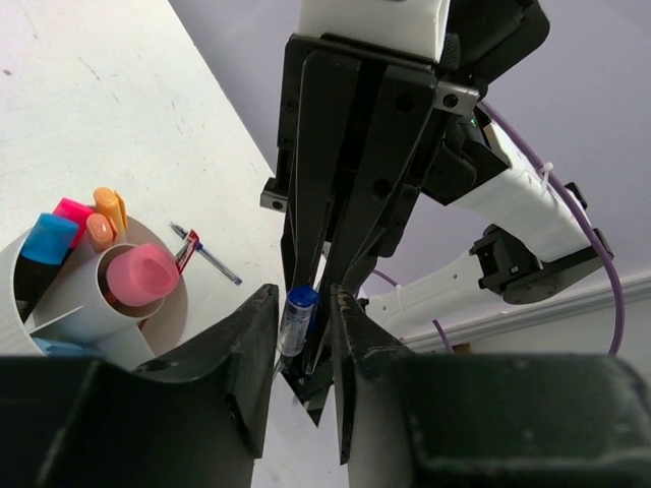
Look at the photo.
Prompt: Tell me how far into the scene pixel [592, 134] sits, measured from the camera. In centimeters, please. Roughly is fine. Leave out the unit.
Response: 67

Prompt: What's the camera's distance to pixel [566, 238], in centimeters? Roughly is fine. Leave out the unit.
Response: 38

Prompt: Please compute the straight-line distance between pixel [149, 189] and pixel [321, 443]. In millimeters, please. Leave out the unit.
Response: 465

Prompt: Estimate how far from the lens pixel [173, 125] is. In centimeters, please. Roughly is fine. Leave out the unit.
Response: 60

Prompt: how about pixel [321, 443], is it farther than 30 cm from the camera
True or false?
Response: True

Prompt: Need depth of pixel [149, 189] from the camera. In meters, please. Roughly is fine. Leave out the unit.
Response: 0.52

